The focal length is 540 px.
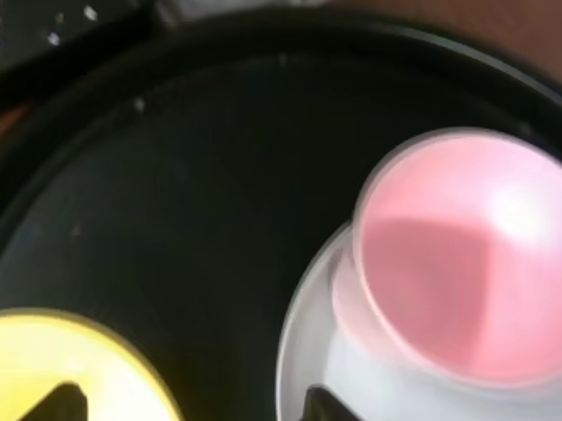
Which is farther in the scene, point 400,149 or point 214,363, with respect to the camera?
point 400,149

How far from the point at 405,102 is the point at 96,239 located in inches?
6.89

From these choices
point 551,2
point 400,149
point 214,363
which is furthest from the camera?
point 551,2

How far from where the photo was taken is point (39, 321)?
0.193 metres

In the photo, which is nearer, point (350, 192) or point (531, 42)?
point (350, 192)

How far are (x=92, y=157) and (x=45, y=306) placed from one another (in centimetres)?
7.8

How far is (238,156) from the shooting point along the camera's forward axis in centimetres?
27.9

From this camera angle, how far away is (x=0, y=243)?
244mm

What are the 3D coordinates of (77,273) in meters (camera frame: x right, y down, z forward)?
(-0.098, 0.030, 0.250)

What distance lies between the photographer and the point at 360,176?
0.938 ft

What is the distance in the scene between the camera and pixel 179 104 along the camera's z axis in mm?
280

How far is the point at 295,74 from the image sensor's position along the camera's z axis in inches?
11.60

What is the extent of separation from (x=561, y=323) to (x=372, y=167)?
0.411 ft

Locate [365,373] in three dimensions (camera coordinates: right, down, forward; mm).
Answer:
(37, 74, 256)

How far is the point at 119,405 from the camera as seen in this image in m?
0.211

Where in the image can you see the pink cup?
[487,256]

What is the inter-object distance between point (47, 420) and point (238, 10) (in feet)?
0.814

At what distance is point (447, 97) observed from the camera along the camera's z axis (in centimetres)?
30.3
